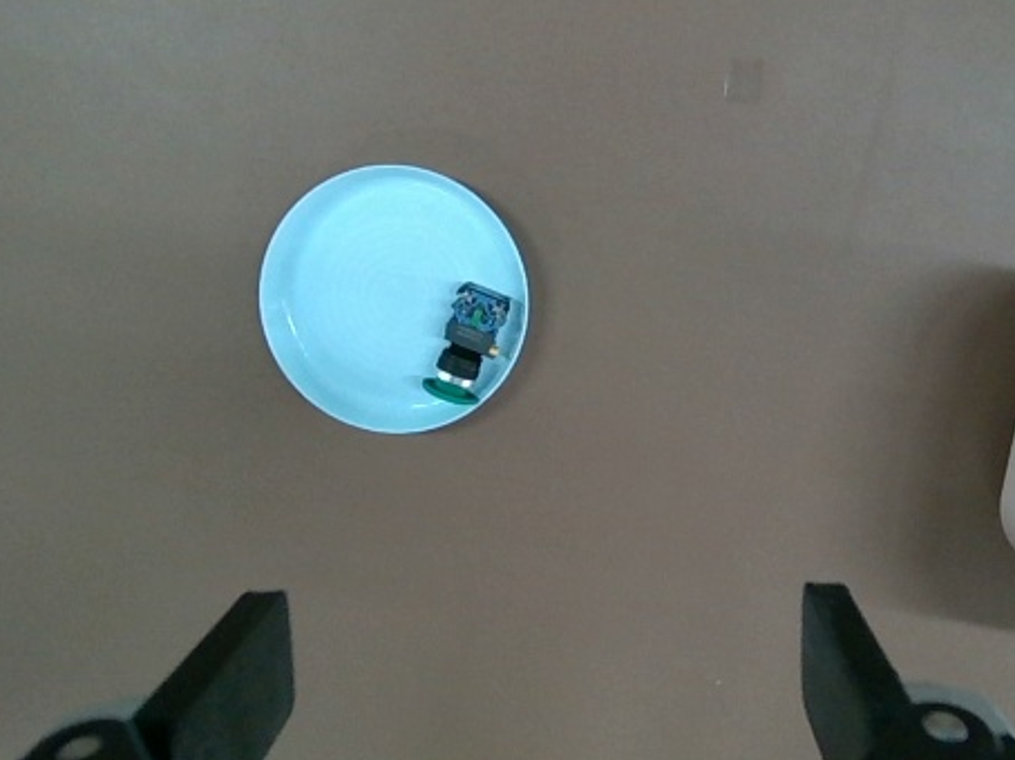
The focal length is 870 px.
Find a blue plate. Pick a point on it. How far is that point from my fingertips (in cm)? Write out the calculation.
Where the fingertips would meet: at (551, 601), depth ≈ 16.4 cm
Blue plate: at (372, 251), depth ≈ 60.0 cm
Forward = object depth - fingertip depth = 60.0 - 16.4 = 43.6 cm
Right of the fingertips ≈ -15.2 cm
Down from the fingertips ≈ -7.8 cm
Straight-line distance = √(forward² + right² + down²) = √(43.6² + (-15.2)² + (-7.8)²) = 46.8 cm
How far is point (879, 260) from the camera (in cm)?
59.5
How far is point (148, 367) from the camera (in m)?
0.617
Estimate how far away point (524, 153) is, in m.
0.592
